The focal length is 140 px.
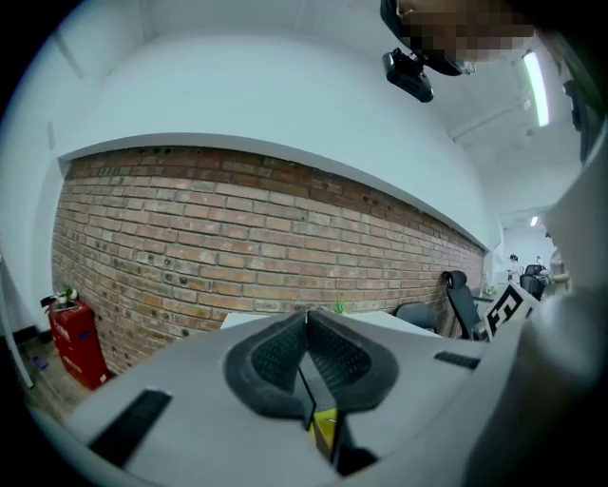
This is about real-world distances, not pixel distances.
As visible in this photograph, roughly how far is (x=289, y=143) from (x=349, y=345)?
0.612 metres

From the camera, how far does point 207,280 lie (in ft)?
1.648

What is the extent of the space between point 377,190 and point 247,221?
730 mm

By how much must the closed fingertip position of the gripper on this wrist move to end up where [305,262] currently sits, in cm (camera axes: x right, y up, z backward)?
(-0.5, -3.6, -51.1)

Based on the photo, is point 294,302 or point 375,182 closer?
point 294,302

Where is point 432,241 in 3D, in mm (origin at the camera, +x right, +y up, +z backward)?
(1023, 13, -922)

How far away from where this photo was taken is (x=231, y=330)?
7.2cm

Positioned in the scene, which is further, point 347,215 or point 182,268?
point 347,215

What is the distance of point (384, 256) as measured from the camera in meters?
0.751

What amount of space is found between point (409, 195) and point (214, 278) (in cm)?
105.4

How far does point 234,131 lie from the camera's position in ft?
1.398

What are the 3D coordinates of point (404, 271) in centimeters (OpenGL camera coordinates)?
(63.3, -18.4, -79.6)

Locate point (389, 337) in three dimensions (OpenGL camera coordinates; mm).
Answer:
(46, -51, -62)

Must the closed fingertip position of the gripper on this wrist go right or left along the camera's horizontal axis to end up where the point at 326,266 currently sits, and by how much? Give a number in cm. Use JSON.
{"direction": "right", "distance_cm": 9.1}

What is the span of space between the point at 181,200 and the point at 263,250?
0.422m

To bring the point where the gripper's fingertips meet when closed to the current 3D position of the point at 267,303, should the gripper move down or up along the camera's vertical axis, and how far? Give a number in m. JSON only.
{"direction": "down", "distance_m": 0.203}

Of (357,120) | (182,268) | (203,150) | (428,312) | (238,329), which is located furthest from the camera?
(428,312)

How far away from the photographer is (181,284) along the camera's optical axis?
0.467m

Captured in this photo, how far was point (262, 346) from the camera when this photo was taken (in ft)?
0.203

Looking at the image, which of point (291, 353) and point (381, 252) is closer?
point (291, 353)

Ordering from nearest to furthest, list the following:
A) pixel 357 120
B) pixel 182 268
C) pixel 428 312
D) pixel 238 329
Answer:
pixel 238 329 < pixel 182 268 < pixel 357 120 < pixel 428 312

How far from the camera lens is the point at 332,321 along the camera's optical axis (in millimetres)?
89

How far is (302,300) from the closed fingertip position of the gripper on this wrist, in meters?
0.534

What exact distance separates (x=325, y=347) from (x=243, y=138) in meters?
0.635

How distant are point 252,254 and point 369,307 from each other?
0.657 m

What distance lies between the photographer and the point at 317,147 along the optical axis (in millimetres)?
517

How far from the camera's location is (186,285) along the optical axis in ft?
1.553
